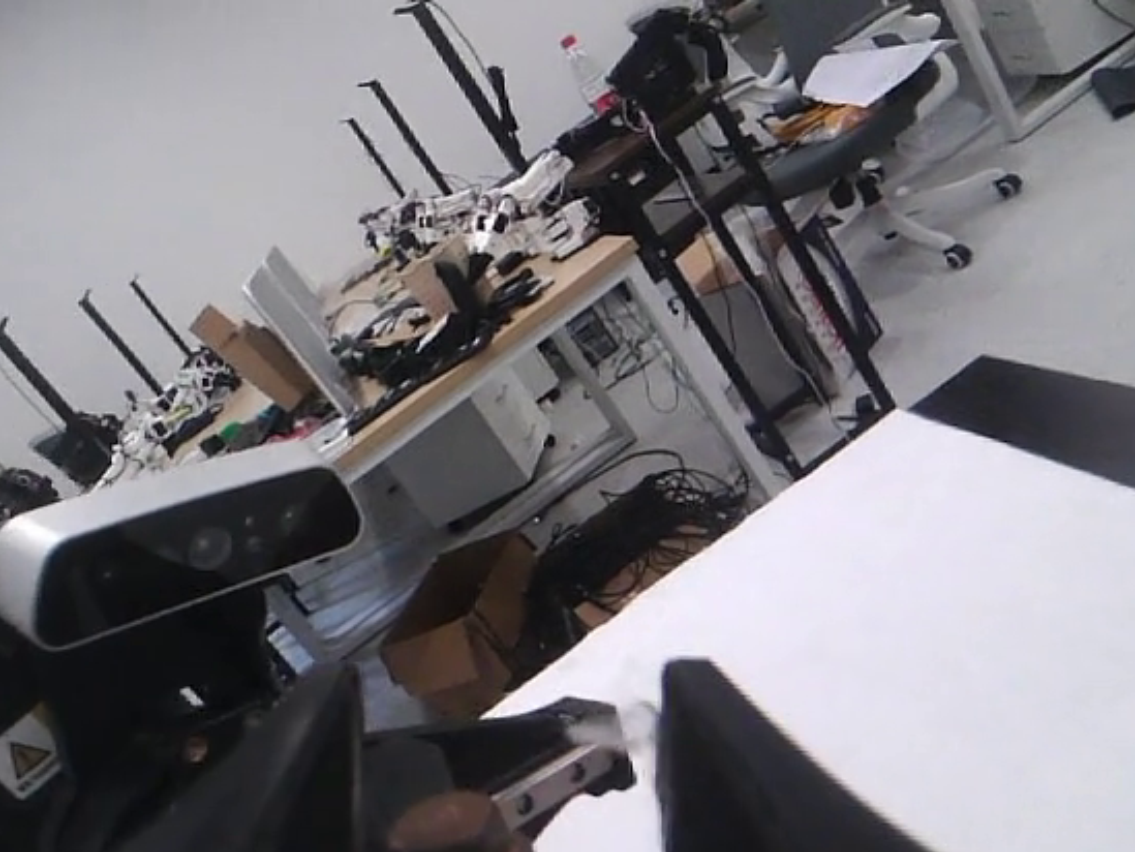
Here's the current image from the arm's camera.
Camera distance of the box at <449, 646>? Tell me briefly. About 2.11 m from the camera.
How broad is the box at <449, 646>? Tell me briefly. Roughly 0.43 m.
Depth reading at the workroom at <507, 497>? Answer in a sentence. The camera is 3.32 m from the workroom at <507, 497>.
